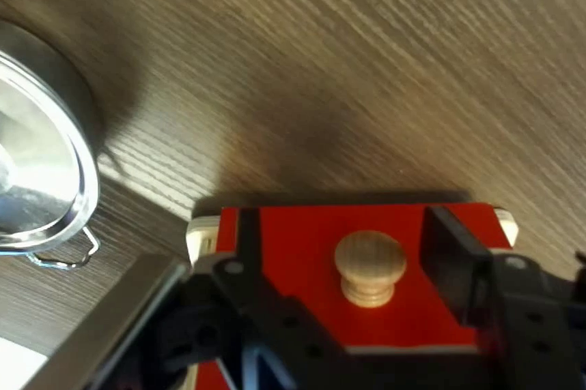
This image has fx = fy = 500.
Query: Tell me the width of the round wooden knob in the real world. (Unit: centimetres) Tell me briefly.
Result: Approximately 2.4 cm.
